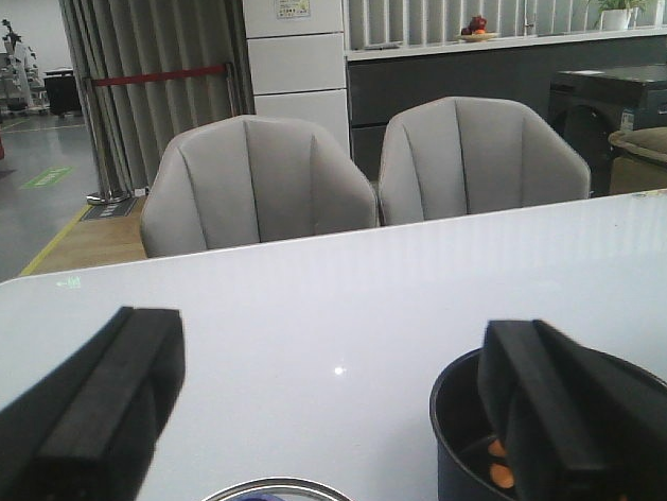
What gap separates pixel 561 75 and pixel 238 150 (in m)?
1.711

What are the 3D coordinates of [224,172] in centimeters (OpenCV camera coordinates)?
(-23.8, -17.0, 112.7)

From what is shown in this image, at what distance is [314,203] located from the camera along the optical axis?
1143mm

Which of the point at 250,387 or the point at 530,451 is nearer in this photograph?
the point at 530,451

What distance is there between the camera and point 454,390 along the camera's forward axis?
1.339 feet

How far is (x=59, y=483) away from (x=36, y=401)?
0.015m

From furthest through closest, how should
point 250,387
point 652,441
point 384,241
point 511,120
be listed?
point 511,120 > point 384,241 > point 250,387 > point 652,441

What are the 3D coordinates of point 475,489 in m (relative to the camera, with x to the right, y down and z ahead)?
(0.082, 0.137, 0.308)

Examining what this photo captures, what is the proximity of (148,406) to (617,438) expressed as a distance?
0.073 metres

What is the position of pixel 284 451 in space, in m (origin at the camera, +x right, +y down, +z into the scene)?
(-0.042, 0.172, 0.458)

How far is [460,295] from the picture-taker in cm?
68.6

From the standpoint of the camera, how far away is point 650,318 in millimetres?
603

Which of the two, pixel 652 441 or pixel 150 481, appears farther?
pixel 150 481

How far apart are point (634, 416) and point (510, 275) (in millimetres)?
682

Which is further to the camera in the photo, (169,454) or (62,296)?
(62,296)

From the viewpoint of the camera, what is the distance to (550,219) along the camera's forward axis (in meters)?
0.908

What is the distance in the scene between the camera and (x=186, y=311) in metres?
0.697

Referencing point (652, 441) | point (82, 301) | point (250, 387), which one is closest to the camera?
point (652, 441)

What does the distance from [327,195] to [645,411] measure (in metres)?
1.059

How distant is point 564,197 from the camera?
3.797 ft

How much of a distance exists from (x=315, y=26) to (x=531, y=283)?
2675 mm

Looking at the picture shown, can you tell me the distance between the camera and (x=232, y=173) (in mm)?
1136

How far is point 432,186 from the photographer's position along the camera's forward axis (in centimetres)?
120.2
